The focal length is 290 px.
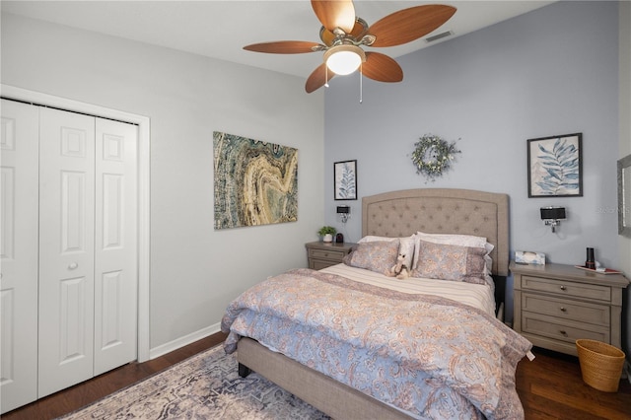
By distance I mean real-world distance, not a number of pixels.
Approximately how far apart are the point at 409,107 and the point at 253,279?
2.90m

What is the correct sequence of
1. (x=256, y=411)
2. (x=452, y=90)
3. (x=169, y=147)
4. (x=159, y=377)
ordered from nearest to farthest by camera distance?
(x=256, y=411) < (x=159, y=377) < (x=169, y=147) < (x=452, y=90)

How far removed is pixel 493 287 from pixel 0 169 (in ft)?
13.2

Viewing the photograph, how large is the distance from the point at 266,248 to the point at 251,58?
7.35 ft

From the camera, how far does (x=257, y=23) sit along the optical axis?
8.25 feet

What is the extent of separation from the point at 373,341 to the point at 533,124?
2.79 m

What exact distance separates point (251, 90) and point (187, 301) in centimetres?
246

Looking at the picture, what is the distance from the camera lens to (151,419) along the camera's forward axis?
71.9 inches

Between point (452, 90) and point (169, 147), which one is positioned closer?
point (169, 147)

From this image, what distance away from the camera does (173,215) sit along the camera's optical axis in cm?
274

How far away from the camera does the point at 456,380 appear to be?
1204 millimetres

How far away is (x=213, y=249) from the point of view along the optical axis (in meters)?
3.08

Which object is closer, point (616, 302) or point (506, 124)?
point (616, 302)

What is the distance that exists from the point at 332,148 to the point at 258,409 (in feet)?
11.2

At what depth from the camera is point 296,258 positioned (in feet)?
13.3

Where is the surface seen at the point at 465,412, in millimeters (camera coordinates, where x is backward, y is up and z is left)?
(-1232, -876, -650)

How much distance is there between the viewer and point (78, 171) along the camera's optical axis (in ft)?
7.25

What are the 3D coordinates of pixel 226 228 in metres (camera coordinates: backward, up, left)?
(-3.18, -0.20, 0.99)

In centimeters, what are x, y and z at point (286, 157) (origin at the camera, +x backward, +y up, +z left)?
(-383, 71, 39)

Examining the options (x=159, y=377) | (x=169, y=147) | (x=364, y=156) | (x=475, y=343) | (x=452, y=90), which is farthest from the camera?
(x=364, y=156)

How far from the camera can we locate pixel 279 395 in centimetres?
204

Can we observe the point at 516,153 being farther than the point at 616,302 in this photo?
Yes

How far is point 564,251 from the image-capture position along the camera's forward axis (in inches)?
107
